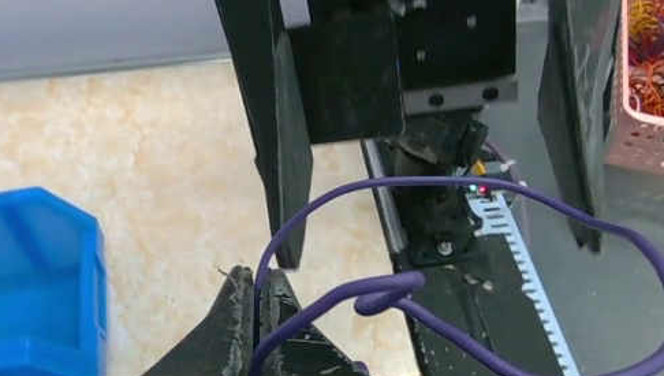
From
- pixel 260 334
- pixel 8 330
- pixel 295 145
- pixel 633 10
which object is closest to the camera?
pixel 260 334

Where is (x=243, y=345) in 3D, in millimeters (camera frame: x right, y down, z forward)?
(-15, 26, 95)

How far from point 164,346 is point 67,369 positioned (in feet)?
0.369

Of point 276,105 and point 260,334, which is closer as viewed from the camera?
point 260,334

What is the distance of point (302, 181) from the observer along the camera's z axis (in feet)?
0.685

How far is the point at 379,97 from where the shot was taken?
0.752 ft

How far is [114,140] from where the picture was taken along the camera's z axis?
66.9cm

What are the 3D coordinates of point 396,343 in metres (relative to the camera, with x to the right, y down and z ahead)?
(0.057, 0.142, 0.543)

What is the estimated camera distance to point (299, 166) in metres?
0.208

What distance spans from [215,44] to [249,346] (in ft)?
2.600

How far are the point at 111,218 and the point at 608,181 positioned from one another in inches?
21.07

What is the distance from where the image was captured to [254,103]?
7.47 inches

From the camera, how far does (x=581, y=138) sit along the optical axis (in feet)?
0.557

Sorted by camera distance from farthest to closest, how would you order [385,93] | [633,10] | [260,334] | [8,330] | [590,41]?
[633,10], [8,330], [385,93], [590,41], [260,334]

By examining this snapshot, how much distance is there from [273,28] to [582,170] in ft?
0.336

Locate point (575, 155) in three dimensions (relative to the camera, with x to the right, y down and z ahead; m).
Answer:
(0.066, -0.009, 0.171)

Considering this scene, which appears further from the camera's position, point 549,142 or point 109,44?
point 109,44

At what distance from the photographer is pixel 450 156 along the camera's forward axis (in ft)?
1.771

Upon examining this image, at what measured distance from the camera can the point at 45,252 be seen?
0.534 m

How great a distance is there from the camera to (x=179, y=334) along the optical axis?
0.529m

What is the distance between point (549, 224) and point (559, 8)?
490 mm

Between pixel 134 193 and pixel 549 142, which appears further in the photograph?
pixel 134 193
